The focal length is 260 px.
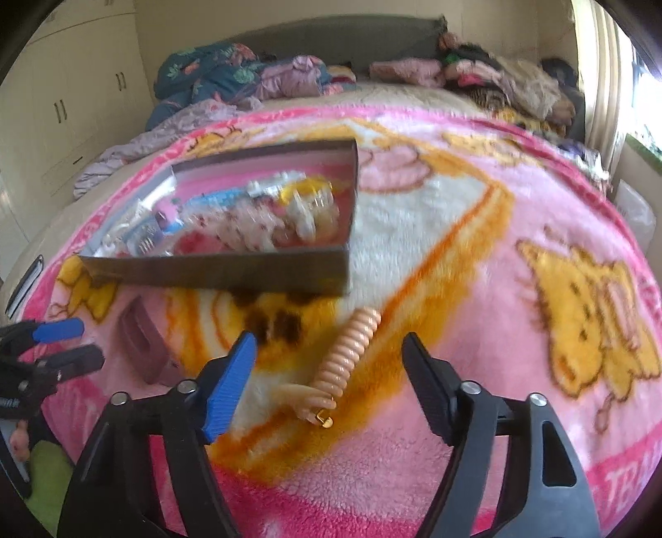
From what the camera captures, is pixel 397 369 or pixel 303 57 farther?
pixel 303 57

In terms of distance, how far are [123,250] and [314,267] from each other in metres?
0.237

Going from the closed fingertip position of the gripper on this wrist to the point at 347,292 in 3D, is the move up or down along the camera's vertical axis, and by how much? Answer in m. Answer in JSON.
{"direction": "up", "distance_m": 0.023}

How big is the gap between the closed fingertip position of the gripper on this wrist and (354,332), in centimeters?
1.6

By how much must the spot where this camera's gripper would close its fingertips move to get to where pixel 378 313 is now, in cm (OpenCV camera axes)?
(2.8, -1.2, 1.7)

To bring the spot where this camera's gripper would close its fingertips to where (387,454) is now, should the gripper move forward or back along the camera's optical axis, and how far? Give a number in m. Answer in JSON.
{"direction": "back", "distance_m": 0.027}

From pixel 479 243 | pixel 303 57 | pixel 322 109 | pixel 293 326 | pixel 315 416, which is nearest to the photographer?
pixel 315 416

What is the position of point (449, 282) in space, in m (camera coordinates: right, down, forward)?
(0.084, 0.007, 0.164)

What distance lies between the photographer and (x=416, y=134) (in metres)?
0.412

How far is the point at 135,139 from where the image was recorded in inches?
30.51

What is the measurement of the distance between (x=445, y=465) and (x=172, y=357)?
0.571 ft

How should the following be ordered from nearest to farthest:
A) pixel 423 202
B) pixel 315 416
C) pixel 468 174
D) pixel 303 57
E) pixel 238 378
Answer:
pixel 238 378 → pixel 315 416 → pixel 423 202 → pixel 468 174 → pixel 303 57

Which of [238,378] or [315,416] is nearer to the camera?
[238,378]

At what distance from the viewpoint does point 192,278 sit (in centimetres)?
17.3

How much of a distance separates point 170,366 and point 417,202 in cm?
25.4

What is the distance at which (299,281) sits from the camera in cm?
16.4

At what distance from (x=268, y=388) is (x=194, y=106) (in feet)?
3.770

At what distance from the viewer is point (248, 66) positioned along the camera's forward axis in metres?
0.968

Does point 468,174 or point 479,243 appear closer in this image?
point 479,243

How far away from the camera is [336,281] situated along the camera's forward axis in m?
0.161

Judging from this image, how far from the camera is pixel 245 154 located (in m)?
0.322

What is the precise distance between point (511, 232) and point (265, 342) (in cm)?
23.5

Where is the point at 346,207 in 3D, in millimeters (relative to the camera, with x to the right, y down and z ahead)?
(17, -62, 238)

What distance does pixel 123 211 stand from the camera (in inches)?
9.96

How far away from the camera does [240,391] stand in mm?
89

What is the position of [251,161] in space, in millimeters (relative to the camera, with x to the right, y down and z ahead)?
(-109, -157, 326)
